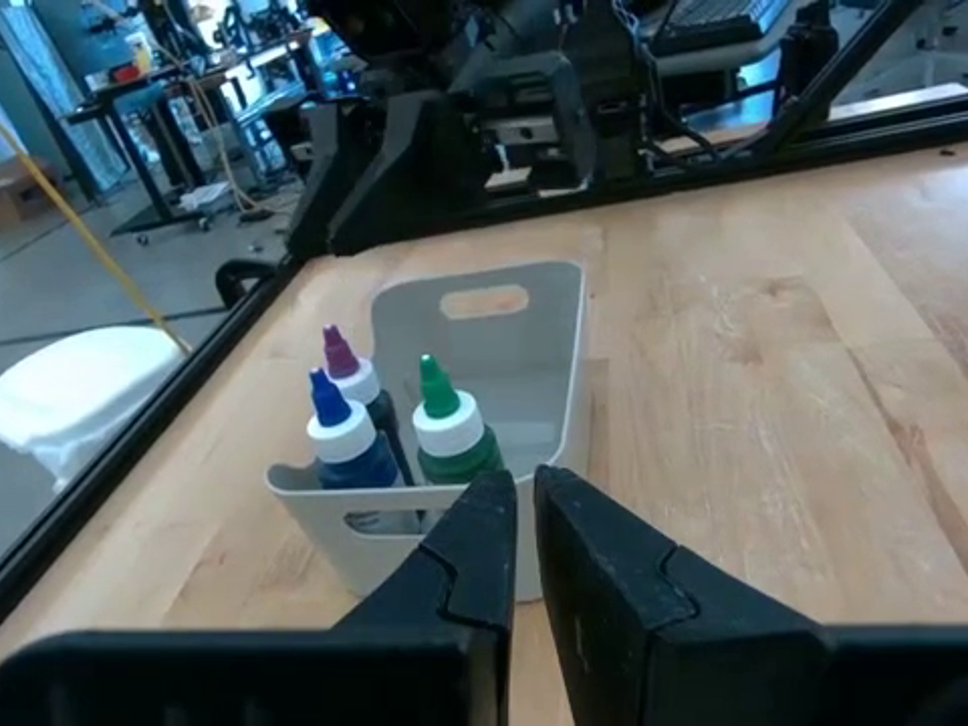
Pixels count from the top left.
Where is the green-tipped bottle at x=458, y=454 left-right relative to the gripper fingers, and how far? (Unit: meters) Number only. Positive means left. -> 0.010
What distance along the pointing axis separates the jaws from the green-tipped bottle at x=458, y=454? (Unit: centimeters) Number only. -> 14.2
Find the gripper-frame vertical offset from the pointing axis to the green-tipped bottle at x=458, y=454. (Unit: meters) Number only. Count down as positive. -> 0.067
